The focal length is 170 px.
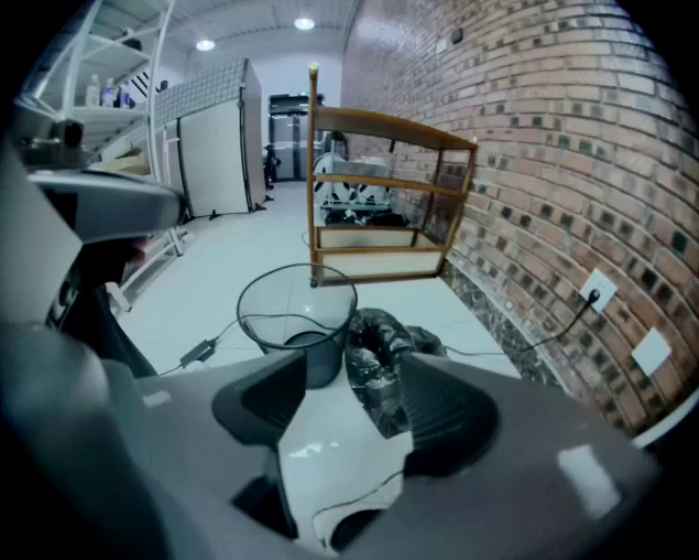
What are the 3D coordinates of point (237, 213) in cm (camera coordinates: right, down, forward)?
(-137.9, -80.8, 173.0)

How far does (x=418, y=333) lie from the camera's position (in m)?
0.44

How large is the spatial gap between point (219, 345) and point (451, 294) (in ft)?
3.31

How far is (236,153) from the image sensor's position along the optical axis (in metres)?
1.32

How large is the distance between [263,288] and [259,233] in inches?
44.69

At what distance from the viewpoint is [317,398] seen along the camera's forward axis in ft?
1.25

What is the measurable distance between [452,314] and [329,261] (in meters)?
0.58

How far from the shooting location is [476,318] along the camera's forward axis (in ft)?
2.07

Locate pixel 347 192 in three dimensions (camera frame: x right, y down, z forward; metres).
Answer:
(-0.021, -0.763, 1.344)

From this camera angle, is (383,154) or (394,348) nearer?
(394,348)

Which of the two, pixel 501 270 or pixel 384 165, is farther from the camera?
pixel 384 165

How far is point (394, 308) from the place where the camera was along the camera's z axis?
0.67m

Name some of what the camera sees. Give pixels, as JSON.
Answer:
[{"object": "bag", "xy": [382, 355]}, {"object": "wastebasket", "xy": [296, 318]}]

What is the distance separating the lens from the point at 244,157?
1.39 metres

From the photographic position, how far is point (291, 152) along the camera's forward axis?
12.725ft

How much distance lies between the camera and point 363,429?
32.4cm

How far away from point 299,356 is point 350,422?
1.313 feet
